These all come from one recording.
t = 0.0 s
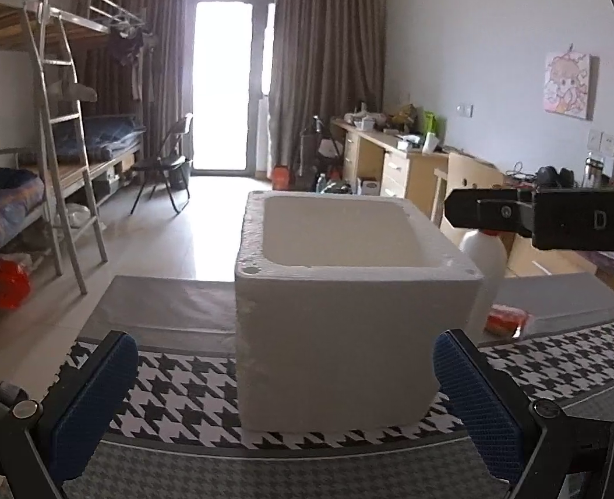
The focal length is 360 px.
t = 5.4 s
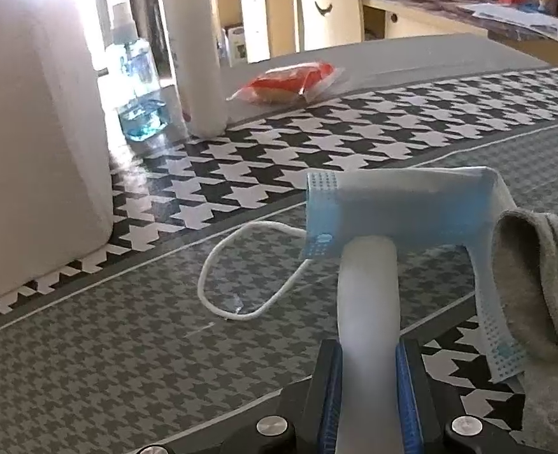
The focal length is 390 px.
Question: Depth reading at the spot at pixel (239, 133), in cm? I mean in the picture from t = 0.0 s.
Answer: The camera is 377 cm from the spot at pixel (239, 133).

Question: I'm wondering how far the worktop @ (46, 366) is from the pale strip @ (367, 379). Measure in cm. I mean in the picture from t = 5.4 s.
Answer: Somewhere around 17 cm.

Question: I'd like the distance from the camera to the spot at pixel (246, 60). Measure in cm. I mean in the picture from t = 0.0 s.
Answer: It's about 344 cm away.

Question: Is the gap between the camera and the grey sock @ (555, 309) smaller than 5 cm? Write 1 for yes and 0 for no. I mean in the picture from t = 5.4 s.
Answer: 0

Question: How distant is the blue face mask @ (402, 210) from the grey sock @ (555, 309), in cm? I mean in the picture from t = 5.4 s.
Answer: That's roughly 8 cm.

